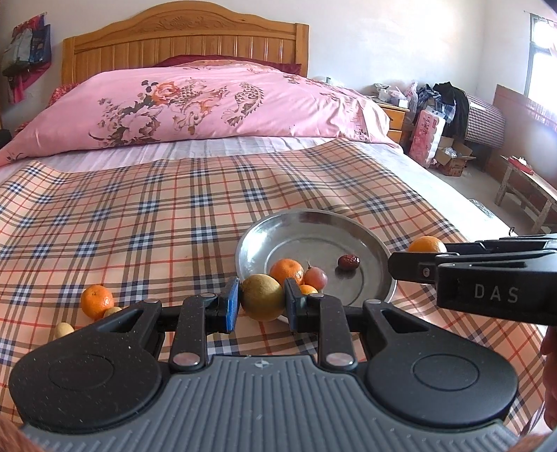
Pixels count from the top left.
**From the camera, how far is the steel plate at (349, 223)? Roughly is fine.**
Its depth is about 40 centimeters.

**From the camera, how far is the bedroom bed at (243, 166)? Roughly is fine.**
Its depth is about 55 centimeters.

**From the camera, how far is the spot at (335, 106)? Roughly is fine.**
Its depth is about 97 centimeters.

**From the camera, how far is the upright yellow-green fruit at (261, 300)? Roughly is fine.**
Its depth is about 13 centimeters.

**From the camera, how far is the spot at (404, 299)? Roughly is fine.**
Its depth is about 31 centimeters.

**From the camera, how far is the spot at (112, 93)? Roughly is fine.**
Its depth is about 64 centimeters.

